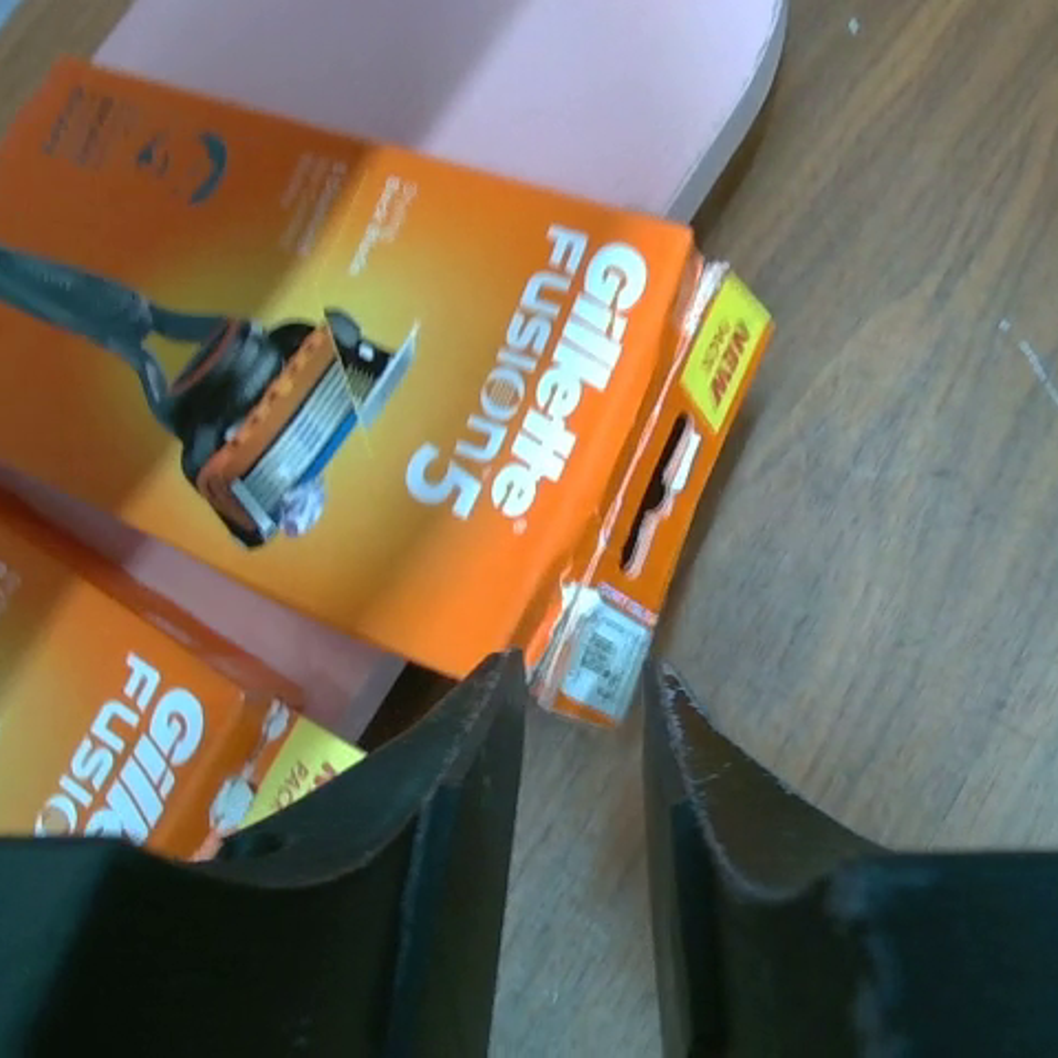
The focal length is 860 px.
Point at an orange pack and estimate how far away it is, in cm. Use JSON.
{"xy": [426, 395], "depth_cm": 17.8}
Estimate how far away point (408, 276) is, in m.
0.184
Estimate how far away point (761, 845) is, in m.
0.073
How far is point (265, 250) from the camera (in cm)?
19.2
